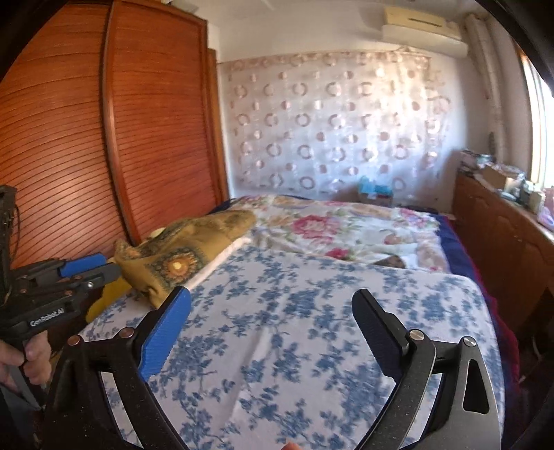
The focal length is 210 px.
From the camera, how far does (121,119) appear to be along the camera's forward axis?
645 mm

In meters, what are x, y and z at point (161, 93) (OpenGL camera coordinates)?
(-0.550, 0.673, -0.802)

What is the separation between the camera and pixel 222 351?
0.249 metres

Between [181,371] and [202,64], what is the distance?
4.830 feet

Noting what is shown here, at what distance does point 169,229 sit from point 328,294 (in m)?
0.375

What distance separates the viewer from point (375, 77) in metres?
1.380

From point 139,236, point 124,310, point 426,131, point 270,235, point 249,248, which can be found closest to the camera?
point 124,310

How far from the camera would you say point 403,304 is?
284 mm

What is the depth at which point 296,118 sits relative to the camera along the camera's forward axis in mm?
1833

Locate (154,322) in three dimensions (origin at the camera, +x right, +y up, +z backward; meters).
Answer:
(-0.050, -0.040, -0.075)

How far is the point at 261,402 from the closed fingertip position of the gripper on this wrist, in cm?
17.2

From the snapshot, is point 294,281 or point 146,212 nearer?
point 294,281

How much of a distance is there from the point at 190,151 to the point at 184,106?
0.274 metres

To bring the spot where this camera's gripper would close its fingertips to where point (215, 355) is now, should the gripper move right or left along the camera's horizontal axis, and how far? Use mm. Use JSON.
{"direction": "left", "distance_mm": 77}

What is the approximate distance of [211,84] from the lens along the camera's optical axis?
1.101 metres

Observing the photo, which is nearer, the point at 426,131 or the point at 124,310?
the point at 124,310

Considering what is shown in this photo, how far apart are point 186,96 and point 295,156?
50.14 inches

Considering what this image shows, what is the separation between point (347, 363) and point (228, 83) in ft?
8.020

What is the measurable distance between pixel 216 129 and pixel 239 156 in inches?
38.67

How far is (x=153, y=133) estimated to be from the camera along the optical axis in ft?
2.721

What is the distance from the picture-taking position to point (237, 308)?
323 mm

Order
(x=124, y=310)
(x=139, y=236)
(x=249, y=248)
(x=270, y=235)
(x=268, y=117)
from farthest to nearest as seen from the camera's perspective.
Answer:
1. (x=268, y=117)
2. (x=270, y=235)
3. (x=139, y=236)
4. (x=249, y=248)
5. (x=124, y=310)

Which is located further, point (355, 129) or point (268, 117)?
point (268, 117)

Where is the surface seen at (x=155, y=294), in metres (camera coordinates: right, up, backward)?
(-0.192, -0.108, -0.302)

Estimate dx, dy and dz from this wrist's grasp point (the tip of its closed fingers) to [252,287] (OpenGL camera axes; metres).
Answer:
(-0.036, -0.067, -0.237)

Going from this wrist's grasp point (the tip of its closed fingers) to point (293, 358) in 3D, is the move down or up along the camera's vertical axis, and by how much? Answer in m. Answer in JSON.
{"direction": "down", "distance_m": 0.130}

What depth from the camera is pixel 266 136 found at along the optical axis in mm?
2022
